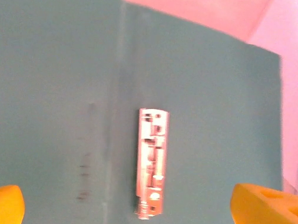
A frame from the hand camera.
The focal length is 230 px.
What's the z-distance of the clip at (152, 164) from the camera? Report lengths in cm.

21.8

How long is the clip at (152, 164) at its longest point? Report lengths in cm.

10.0

